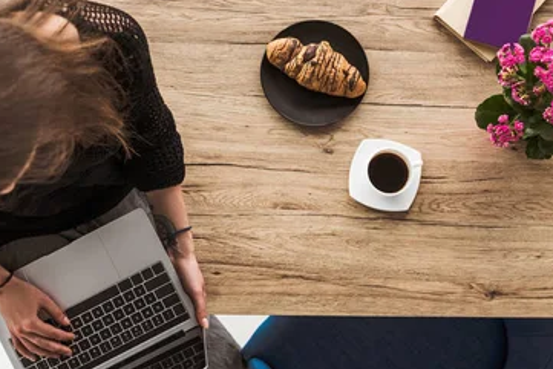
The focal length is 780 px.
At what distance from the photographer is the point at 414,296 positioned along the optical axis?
1369 millimetres

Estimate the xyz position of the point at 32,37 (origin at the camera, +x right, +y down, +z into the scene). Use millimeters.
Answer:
(-318, -192, 1011)

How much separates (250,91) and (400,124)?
0.28 metres

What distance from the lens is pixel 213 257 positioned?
138 cm

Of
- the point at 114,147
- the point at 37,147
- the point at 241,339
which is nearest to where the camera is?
the point at 37,147

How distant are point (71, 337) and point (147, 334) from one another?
0.43 ft

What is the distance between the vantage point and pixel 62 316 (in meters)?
1.33

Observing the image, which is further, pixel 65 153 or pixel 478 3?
pixel 478 3

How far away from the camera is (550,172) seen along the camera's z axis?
141cm

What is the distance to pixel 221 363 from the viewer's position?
169 centimetres

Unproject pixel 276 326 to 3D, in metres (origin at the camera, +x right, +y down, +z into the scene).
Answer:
(0.00, 0.31, 1.70)

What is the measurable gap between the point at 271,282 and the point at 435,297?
0.29m

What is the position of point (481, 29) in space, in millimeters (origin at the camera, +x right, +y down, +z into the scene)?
(367, -277, 1410)

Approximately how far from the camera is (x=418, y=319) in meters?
1.73

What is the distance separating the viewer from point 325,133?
1407mm

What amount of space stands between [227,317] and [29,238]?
91 cm

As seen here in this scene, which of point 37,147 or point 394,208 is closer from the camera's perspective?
point 37,147

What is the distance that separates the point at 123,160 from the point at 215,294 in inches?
11.2

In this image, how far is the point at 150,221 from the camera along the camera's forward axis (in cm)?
137

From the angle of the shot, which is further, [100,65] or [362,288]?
[362,288]

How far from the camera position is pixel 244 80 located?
1.42m

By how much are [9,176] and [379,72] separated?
2.31 ft

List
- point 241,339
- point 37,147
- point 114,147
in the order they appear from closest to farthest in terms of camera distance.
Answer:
point 37,147 < point 114,147 < point 241,339
